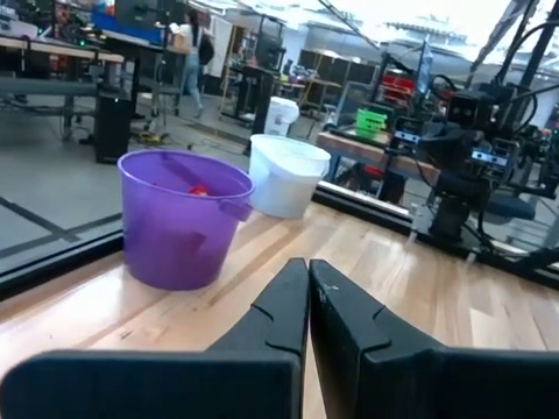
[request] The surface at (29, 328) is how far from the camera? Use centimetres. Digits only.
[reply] 30.5
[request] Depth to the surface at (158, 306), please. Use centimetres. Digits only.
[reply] 36.9
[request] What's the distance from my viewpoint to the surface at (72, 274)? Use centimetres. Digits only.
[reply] 38.3
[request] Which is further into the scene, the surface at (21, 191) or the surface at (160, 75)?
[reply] surface at (160, 75)
